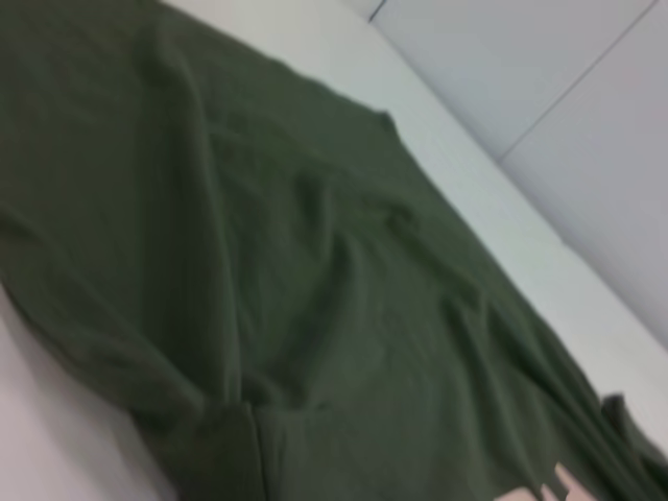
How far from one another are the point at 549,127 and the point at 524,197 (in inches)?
4.81

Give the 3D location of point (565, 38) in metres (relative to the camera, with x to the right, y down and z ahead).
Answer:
(0.360, -0.329, 0.971)

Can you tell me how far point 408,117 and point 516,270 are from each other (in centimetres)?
28.7

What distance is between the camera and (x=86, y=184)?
291 mm

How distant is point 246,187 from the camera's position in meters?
0.387

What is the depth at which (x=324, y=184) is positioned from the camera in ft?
1.467

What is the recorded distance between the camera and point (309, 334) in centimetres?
31.2

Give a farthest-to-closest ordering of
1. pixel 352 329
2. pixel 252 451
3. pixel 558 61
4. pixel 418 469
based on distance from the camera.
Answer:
pixel 558 61 → pixel 352 329 → pixel 418 469 → pixel 252 451

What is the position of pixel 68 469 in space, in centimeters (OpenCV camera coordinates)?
(-7.7, 6.4, 19.2)

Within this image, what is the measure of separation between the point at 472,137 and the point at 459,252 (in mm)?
559

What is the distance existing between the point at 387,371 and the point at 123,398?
0.162 meters

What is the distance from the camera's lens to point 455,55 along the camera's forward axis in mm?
1087

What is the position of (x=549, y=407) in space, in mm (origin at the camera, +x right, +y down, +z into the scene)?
(148, 101, 426)

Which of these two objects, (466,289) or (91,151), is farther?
(466,289)

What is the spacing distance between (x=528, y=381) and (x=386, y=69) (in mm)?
652

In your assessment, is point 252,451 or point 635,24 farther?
point 635,24

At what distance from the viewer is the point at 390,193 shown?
0.505 m

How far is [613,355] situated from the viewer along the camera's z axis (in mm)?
638

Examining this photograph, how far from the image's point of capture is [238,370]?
0.239 meters

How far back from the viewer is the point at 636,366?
2.174 feet

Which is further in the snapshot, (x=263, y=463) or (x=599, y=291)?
(x=599, y=291)

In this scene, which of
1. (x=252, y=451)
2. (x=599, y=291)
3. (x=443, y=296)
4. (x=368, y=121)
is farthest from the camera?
(x=599, y=291)

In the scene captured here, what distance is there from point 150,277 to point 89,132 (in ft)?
0.336
